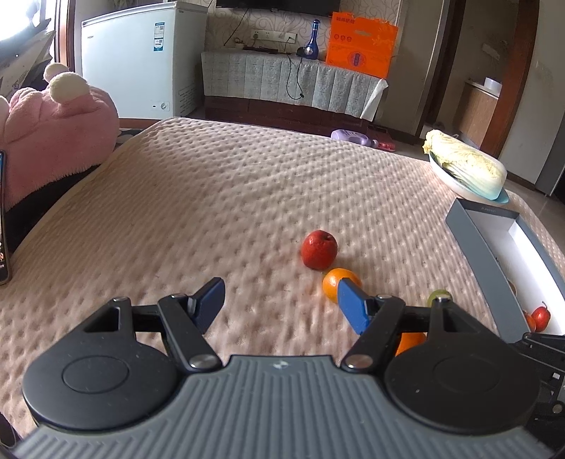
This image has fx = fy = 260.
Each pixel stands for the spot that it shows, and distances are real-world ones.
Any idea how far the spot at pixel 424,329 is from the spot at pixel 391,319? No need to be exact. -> About 2 centimeters
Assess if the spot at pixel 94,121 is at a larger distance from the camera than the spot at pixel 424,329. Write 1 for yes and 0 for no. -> 1
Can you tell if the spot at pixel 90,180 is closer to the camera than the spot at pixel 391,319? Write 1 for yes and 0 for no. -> 0
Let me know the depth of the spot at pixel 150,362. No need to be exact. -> About 5 centimeters
